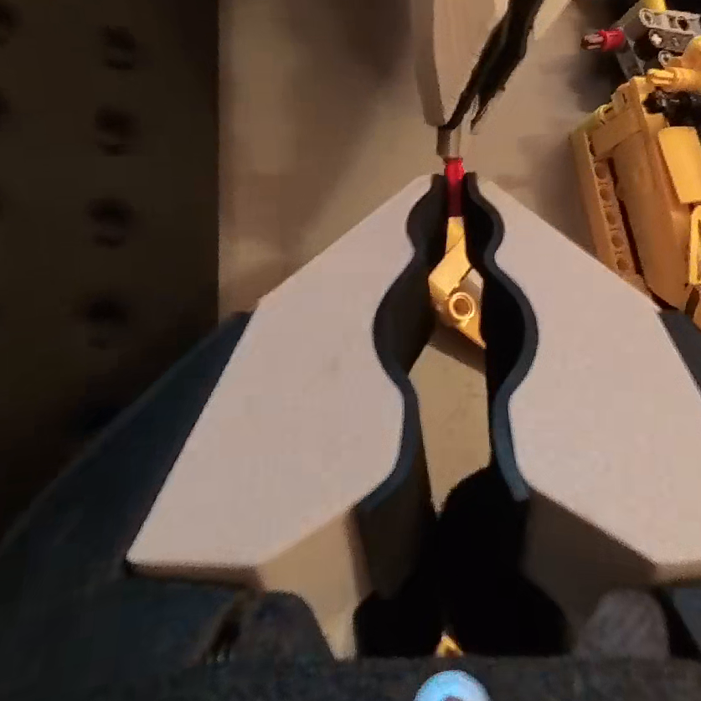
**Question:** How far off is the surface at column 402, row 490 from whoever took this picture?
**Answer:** 7 cm

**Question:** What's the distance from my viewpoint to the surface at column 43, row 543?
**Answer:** 8 cm

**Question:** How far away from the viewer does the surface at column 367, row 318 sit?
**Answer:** 9 cm

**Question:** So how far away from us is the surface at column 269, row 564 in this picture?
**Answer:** 7 cm

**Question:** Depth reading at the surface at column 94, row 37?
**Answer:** 16 cm

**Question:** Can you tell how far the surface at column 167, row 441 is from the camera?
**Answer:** 8 cm

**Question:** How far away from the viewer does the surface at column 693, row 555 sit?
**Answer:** 6 cm

